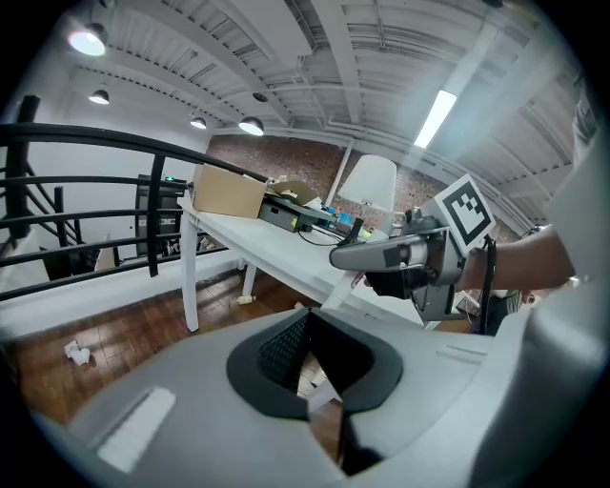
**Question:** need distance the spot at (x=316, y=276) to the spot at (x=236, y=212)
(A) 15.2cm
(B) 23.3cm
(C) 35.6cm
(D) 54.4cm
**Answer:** C

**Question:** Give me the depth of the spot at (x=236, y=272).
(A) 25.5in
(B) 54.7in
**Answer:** B

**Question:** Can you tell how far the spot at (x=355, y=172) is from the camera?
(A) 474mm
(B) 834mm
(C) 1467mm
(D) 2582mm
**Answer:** A

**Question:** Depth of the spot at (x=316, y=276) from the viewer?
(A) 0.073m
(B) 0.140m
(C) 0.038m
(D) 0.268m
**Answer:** D

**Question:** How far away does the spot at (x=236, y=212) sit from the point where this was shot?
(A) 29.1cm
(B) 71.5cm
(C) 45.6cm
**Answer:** C

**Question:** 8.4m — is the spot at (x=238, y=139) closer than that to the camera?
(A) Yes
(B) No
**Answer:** A

